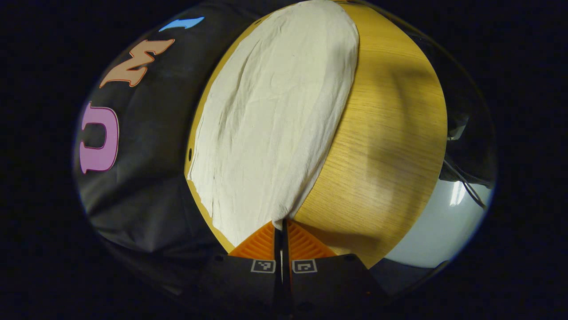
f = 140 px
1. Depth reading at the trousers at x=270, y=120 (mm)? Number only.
153
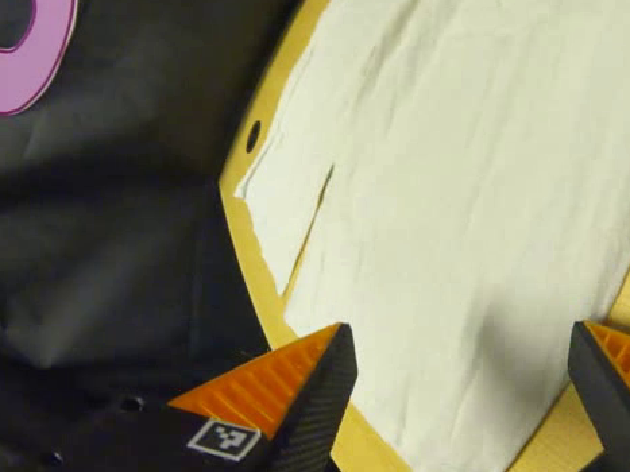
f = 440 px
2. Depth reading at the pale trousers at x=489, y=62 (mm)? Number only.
192
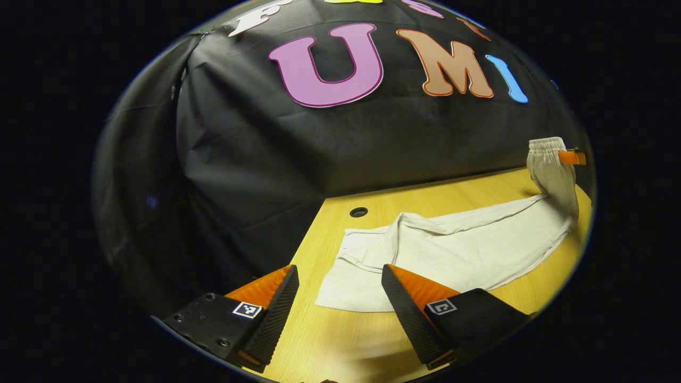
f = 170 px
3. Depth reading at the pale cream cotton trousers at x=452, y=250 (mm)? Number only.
228
